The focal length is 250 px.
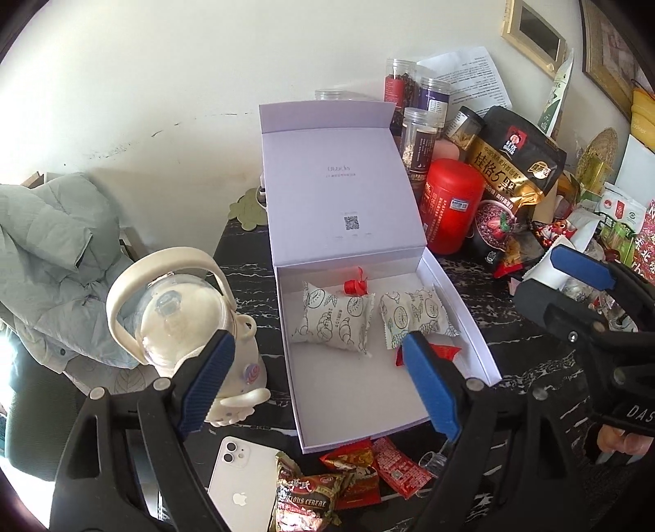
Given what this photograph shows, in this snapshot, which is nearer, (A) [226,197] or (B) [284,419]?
(B) [284,419]

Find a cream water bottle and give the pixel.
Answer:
(172, 311)

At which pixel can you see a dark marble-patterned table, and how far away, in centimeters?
(250, 262), 41.3 centimeters

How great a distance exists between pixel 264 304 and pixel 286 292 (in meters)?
0.036

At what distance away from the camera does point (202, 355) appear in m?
0.088

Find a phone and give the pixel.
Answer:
[242, 479]

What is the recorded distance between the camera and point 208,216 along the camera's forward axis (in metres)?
0.643

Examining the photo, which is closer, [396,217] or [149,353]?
[149,353]

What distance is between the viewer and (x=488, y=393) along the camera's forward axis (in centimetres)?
6.2

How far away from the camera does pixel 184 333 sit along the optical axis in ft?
0.463

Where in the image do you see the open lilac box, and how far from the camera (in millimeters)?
(340, 180), 360 millimeters

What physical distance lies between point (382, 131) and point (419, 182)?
113 millimetres

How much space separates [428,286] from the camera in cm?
35.6

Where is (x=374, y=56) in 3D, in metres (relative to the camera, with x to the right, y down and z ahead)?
(0.109, -0.409, 0.367)

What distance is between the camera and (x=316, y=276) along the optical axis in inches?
13.86

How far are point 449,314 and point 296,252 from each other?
226 millimetres

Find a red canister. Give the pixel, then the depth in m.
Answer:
(450, 205), 0.351 m

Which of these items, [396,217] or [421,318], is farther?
[396,217]

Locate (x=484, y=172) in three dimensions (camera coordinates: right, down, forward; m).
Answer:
(0.308, -0.167, 0.374)

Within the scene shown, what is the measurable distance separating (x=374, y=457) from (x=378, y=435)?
0.126 feet

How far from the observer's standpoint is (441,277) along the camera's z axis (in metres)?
0.324

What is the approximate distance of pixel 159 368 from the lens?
0.140 metres
